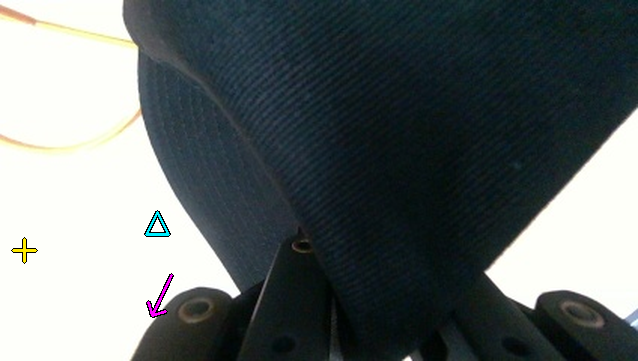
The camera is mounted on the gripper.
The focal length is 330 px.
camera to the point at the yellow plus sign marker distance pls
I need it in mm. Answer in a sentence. The point at the yellow plus sign marker appears at a camera distance of 226 mm.
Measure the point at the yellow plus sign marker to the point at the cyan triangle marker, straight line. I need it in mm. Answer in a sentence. The direct distance between the point at the yellow plus sign marker and the point at the cyan triangle marker works out to 97 mm.
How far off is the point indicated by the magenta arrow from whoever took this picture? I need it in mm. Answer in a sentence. Measured from the camera, the point indicated by the magenta arrow is 233 mm away.
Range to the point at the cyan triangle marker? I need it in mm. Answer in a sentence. The point at the cyan triangle marker appears at a camera distance of 221 mm.
